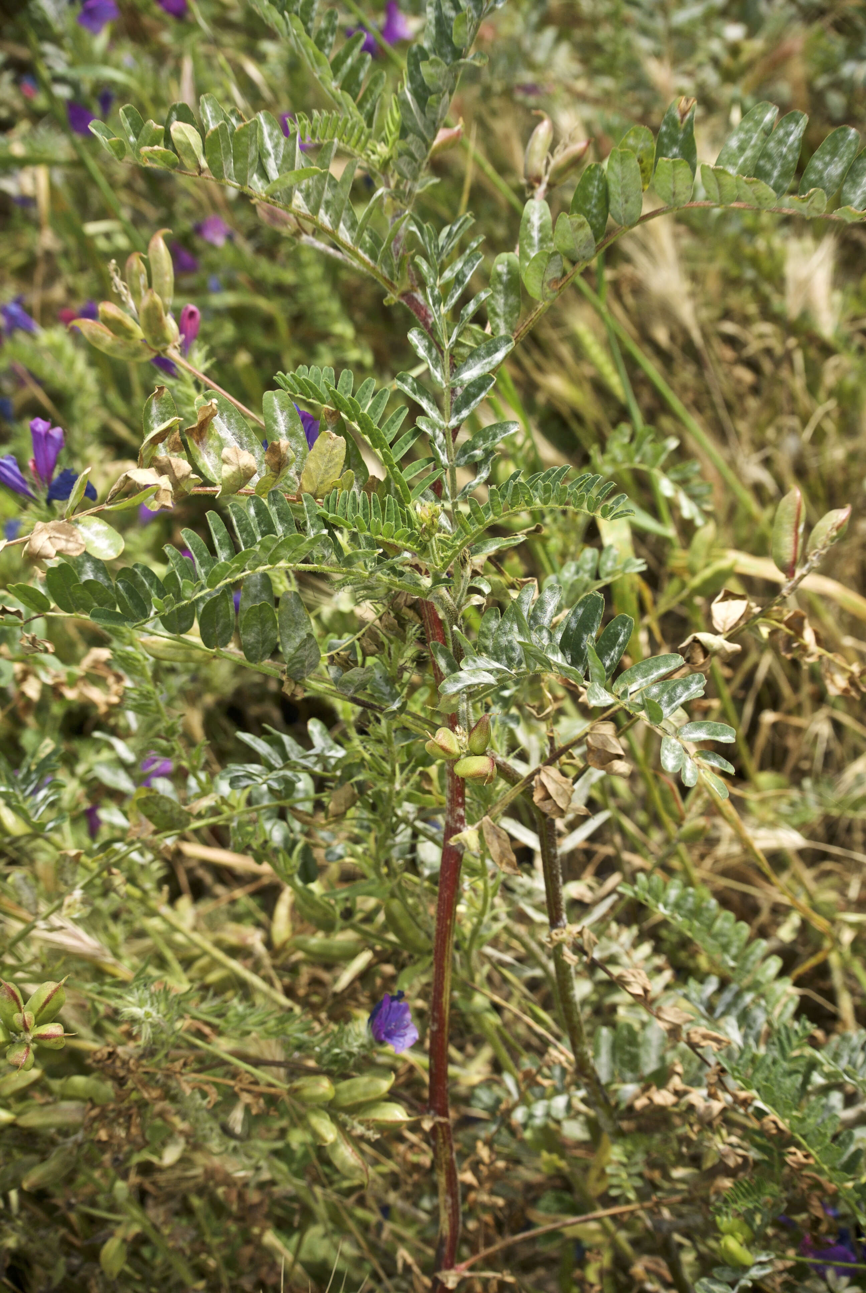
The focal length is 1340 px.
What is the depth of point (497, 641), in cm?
43.1
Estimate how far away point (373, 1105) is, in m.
0.50
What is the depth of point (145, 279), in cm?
45.6
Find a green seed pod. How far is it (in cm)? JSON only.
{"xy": [787, 533], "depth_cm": 48.4}
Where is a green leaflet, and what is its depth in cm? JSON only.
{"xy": [782, 153], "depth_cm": 43.3}
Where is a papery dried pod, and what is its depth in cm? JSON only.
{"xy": [162, 268], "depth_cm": 45.8}
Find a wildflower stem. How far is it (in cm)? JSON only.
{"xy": [442, 994], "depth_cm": 47.6}
